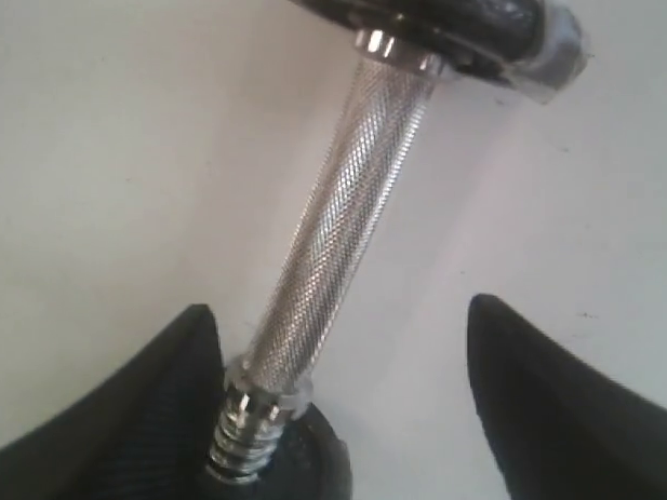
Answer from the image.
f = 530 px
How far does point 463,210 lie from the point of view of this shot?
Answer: 9.4 inches or so.
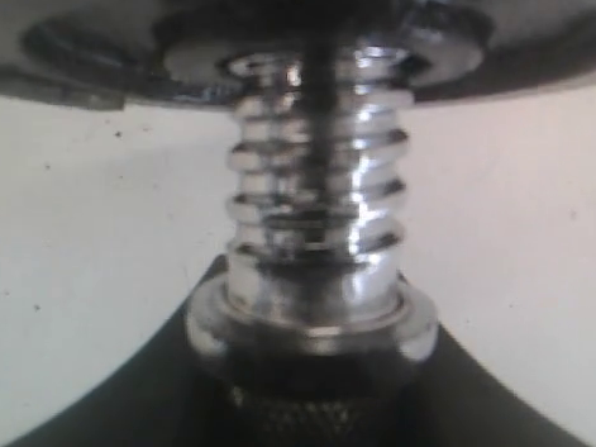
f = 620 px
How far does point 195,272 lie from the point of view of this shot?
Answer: 7.1 inches or so.
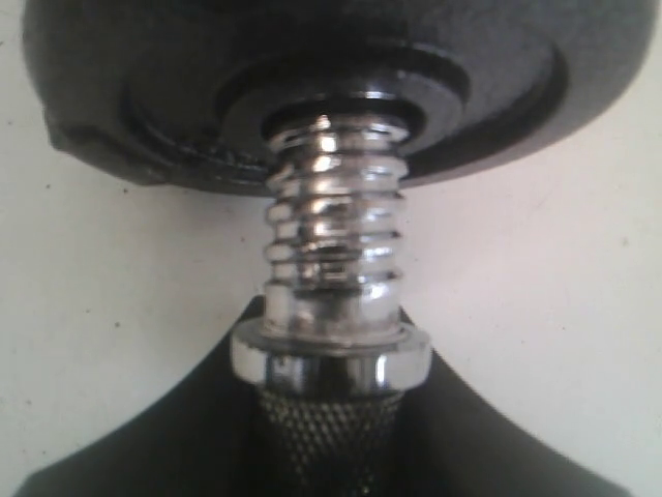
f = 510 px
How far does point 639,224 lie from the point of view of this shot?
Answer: 7.9 inches or so.
